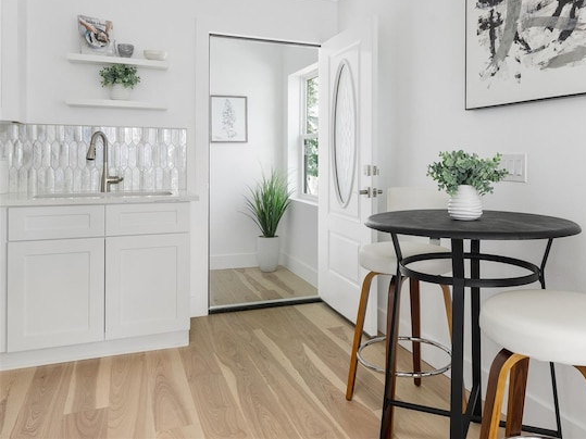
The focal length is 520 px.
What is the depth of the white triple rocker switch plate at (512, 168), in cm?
223.6
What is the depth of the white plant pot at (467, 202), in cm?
184.0
